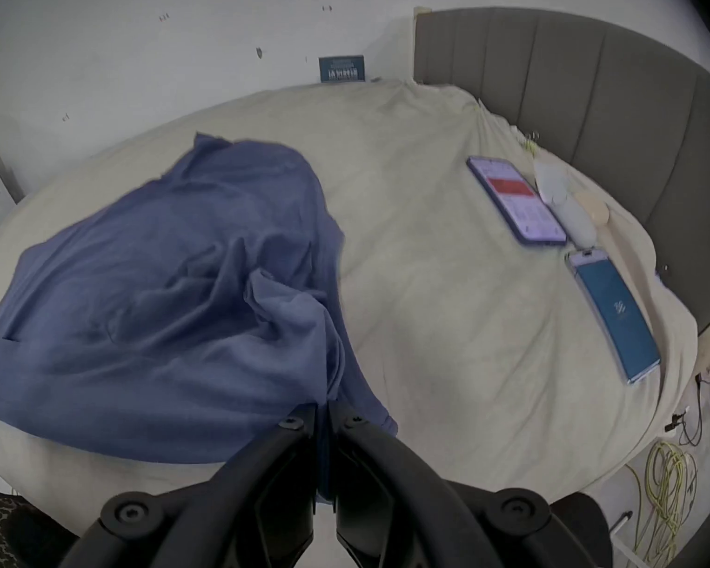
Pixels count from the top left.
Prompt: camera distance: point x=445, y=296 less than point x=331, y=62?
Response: Yes.

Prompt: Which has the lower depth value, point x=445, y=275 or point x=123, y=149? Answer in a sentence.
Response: I'd say point x=445, y=275.

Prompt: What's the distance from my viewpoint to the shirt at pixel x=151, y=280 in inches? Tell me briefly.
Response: Somewhere near 8.0 in.

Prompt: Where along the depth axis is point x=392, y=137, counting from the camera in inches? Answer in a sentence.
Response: The depth is 14.7 in.

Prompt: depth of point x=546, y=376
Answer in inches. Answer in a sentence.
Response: It's about 6.3 in away.

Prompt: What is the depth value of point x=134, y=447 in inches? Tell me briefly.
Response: About 4.7 in.

